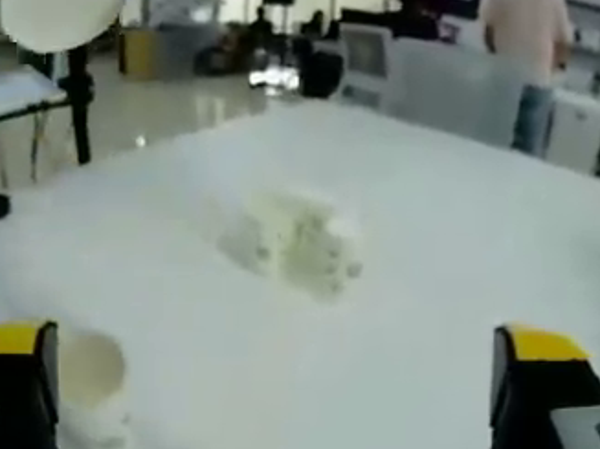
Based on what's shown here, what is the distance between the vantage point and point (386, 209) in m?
0.64

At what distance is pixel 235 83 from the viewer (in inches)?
204.86

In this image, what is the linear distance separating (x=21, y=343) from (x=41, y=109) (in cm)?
63.9

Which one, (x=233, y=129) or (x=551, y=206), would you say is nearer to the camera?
(x=551, y=206)

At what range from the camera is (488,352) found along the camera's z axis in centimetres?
37.0

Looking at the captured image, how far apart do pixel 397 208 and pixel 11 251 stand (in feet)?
1.97

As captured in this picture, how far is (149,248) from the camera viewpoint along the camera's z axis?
490mm

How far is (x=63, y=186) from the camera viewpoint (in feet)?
1.98

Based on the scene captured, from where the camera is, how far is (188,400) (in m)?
0.30

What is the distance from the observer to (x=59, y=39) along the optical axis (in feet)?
0.39

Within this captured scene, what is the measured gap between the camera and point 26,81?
0.65 m

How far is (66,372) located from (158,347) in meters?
0.15

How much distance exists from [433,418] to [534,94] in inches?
90.33

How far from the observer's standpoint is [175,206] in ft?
1.94

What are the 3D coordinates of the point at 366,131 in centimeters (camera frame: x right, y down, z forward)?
(18.5, -25.4, 104.3)

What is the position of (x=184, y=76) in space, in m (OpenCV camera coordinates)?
(-1.646, -2.095, 5.092)

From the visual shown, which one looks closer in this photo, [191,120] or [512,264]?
[512,264]

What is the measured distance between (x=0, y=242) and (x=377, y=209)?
590mm

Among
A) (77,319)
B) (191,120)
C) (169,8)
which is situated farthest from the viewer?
(169,8)

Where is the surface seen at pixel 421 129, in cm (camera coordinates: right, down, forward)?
(36.6, -27.5, 110.4)

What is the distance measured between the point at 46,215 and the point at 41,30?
51.0 centimetres

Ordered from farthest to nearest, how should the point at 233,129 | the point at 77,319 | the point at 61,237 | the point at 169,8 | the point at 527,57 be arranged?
the point at 169,8, the point at 527,57, the point at 233,129, the point at 61,237, the point at 77,319

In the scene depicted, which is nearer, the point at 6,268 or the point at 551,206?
the point at 6,268
